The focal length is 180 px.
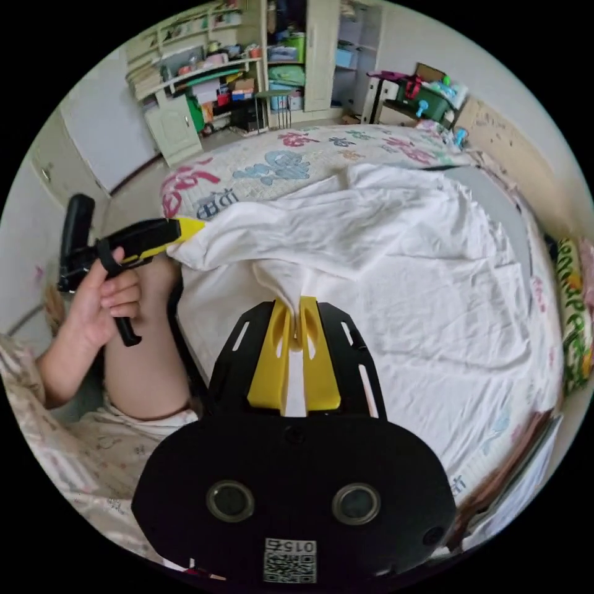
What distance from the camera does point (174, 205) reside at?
0.971 feet

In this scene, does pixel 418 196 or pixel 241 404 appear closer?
pixel 241 404

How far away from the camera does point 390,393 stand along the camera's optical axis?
0.169 m

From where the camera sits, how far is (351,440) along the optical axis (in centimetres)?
4.2

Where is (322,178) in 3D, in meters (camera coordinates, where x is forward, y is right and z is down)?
(0.319, 0.051, -0.265)

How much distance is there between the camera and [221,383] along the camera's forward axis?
66 millimetres

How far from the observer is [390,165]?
1.078ft

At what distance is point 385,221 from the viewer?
25.4 cm

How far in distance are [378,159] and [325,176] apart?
0.183 meters

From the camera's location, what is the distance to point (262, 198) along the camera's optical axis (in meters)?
0.300

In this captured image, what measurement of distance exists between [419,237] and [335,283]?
0.586 ft

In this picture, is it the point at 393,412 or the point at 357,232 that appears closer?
the point at 393,412

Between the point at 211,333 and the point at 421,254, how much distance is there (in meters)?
0.322

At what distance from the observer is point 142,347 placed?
0.199 meters

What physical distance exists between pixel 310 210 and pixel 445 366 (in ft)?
1.023

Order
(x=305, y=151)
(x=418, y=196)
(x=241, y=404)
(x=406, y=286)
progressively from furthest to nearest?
1. (x=305, y=151)
2. (x=418, y=196)
3. (x=406, y=286)
4. (x=241, y=404)

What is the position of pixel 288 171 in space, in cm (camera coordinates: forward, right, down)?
(33.2, -2.1, -29.7)

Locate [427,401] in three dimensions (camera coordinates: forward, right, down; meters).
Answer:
(0.160, 0.160, 0.121)

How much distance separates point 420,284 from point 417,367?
0.114 m

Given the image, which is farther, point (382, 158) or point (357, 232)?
point (382, 158)

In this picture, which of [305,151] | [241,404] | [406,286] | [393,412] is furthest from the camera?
[305,151]

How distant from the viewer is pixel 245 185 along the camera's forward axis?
1.028 ft

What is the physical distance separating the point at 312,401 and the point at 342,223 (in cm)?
26.4
